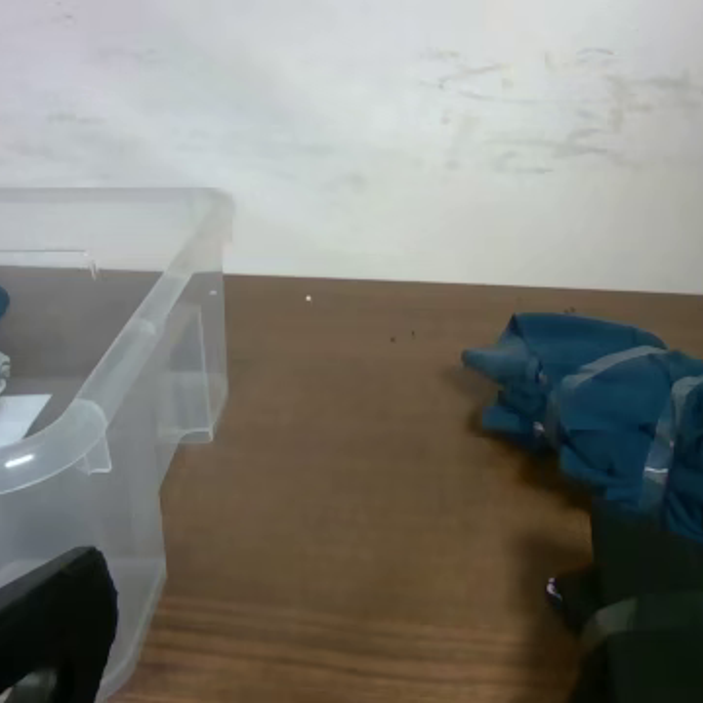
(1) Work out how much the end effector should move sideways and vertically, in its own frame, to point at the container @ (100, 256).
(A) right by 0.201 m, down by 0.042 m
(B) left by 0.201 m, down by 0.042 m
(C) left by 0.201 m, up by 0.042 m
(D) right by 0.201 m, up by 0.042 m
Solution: B
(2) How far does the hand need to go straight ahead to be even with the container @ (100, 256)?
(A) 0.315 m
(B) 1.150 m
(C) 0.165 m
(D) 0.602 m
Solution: A
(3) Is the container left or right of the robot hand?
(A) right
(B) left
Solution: B
